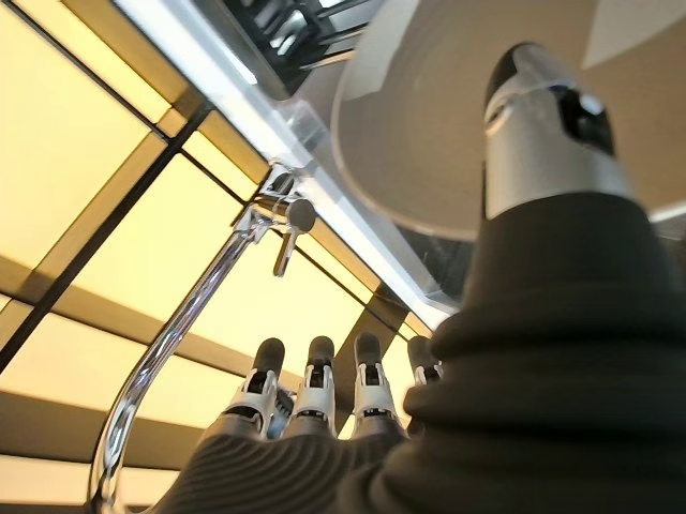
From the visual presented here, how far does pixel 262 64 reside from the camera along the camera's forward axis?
0.306 metres

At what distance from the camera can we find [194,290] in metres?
0.421

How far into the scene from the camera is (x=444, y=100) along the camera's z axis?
0.552 ft

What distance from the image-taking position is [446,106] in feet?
0.551

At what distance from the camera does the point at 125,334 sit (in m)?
0.400

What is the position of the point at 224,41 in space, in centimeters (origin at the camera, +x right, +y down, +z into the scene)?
(-10.7, -20.3, 30.1)

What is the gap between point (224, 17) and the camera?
27.7 cm

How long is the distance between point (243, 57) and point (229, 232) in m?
0.207

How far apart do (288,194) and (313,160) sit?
0.063m

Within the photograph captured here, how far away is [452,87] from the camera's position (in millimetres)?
167

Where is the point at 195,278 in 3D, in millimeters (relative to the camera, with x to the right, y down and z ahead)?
(-189, 20, 427)

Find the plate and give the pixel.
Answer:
(429,119)

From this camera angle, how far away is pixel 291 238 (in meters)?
0.380
